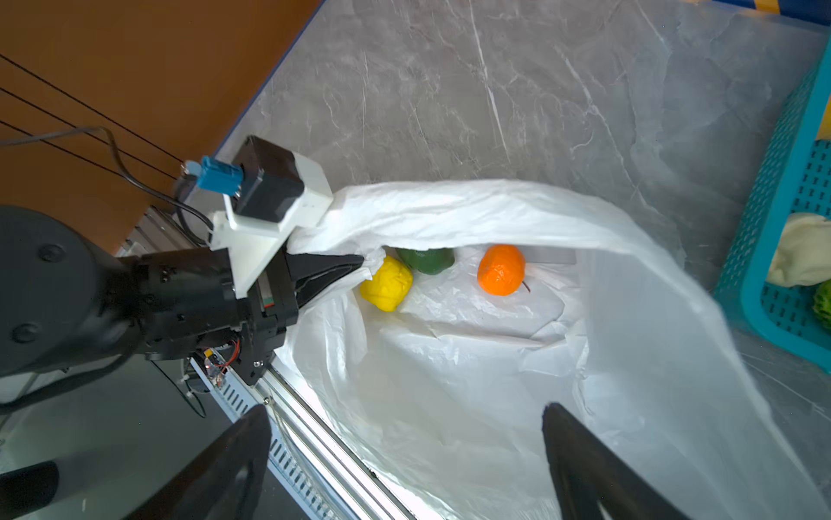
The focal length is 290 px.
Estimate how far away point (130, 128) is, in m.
0.499
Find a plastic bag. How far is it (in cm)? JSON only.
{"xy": [449, 360], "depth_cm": 38.3}
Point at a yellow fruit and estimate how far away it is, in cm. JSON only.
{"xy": [386, 283], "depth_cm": 37.8}
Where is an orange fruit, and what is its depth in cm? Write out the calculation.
Location: (500, 269)
Opposite edges: (478, 268), (525, 272)
Span in the image = sqrt((525 - 478)^2 + (272 - 268)^2) = 47 px
Physical span ≈ 5.6 cm
Depth = focal length * physical span / span in the image = 290 * 5.6 / 47 = 34.6 cm
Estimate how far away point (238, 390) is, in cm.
44.7
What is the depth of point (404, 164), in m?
0.473
